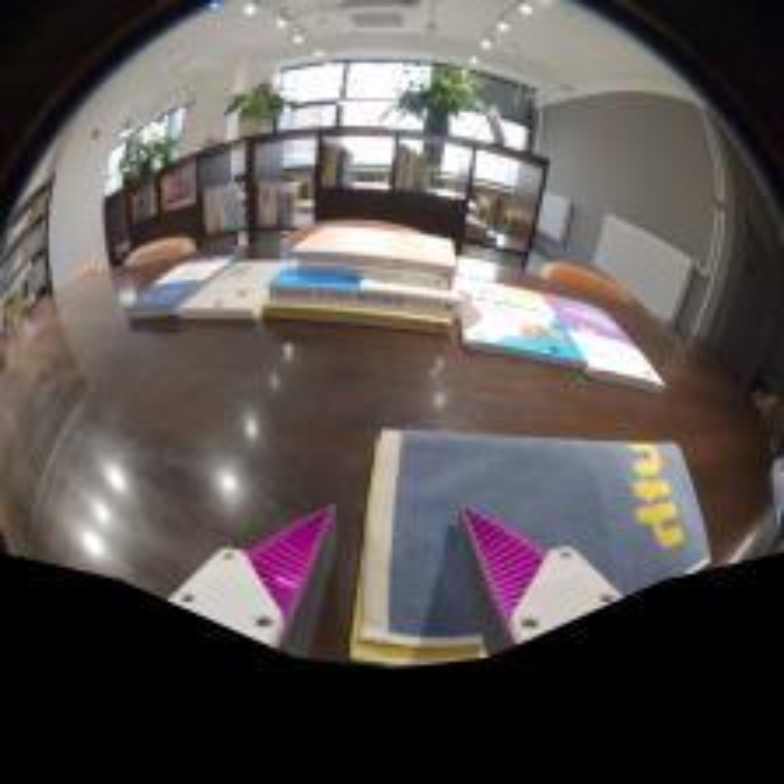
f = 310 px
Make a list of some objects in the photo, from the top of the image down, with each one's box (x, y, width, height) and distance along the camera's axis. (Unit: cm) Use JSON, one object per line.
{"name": "dark wooden bookshelf", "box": [105, 126, 445, 140], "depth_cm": 110.4}
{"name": "white radiator", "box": [536, 192, 34, 50], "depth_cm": 360.4}
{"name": "book", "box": [294, 228, 161, 48], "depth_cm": 39.5}
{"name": "wooden chair", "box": [122, 234, 74, 32], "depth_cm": 73.8}
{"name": "book", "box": [126, 256, 108, 62], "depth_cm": 44.0}
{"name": "book", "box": [298, 259, 154, 31], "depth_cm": 39.2}
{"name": "wooden chair", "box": [542, 262, 95, 42], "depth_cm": 74.6}
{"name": "book", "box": [270, 262, 188, 56], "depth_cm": 37.4}
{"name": "book", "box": [175, 262, 109, 56], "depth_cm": 43.5}
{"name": "book", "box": [455, 276, 129, 92], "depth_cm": 43.1}
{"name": "book", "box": [542, 294, 123, 98], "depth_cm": 39.3}
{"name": "book", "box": [262, 301, 190, 35], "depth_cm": 38.8}
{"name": "folded blue cloth", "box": [388, 430, 322, 207], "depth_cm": 19.0}

